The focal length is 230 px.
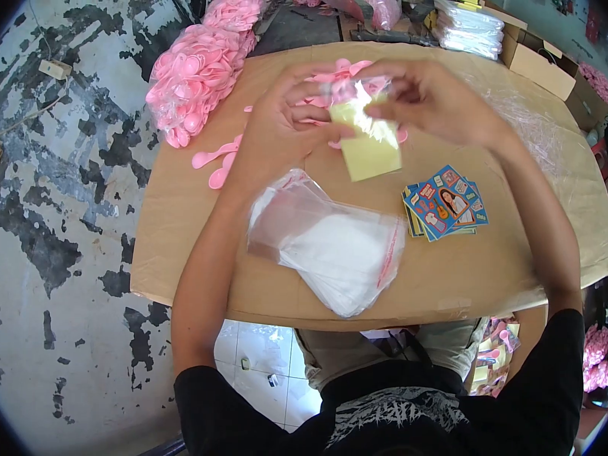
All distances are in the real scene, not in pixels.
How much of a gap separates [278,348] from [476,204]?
43.25 inches

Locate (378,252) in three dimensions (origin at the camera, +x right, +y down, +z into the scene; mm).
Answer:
(82, 28, 249)

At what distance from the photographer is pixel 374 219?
0.264 m

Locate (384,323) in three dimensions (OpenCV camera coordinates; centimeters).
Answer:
(9.4, 11.2, 24.6)

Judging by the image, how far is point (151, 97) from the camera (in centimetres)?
32.3

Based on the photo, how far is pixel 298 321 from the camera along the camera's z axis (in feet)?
0.878

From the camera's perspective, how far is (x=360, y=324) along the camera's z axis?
0.251 meters

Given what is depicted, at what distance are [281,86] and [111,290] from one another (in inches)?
39.45

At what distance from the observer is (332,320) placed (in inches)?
10.12

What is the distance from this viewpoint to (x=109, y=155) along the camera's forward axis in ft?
2.176

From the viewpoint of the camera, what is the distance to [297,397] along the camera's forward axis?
0.960 metres

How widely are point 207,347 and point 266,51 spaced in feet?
2.310

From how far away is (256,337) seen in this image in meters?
1.062

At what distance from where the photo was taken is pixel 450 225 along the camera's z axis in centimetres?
22.6

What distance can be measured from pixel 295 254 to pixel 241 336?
1011mm

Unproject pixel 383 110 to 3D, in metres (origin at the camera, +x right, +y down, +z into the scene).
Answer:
(0.074, -0.109, 0.189)
